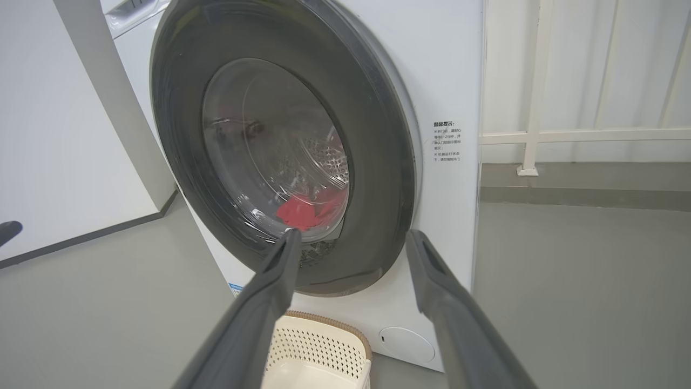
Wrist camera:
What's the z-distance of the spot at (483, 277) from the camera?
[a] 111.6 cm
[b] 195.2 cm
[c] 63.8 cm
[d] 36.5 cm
c
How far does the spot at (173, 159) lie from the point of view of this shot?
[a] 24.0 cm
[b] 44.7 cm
b
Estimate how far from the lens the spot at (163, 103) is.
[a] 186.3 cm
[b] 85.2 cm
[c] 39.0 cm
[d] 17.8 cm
c
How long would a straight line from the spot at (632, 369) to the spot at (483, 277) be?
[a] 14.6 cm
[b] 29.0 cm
b
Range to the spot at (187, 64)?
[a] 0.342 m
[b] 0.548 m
a
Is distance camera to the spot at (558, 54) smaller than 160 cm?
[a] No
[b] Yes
b
